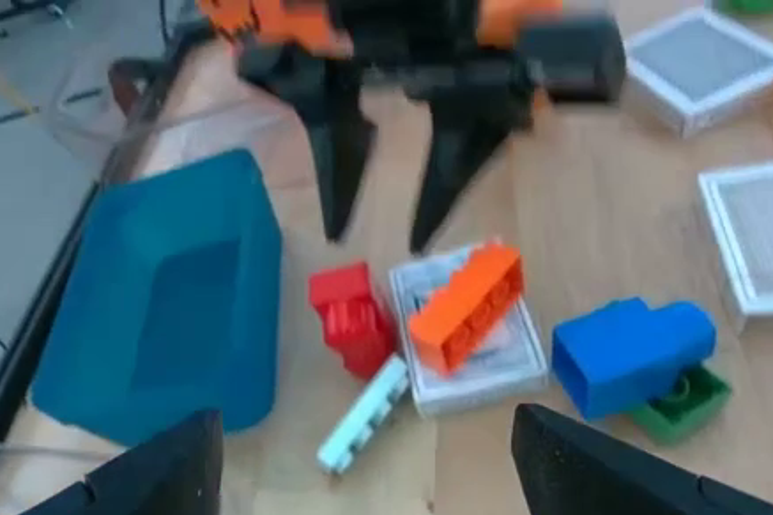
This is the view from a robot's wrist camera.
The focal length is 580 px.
Q: Check the distance from my fingertips to the teal tray at [176, 301]. Report lengths in millimetres.
A: Roughly 330 mm.
